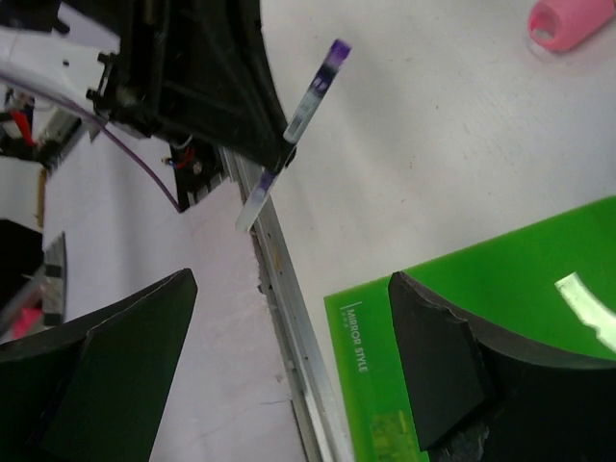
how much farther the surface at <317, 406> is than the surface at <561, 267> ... 9.8cm
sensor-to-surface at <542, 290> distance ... 25.6cm
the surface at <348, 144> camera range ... 38.8cm
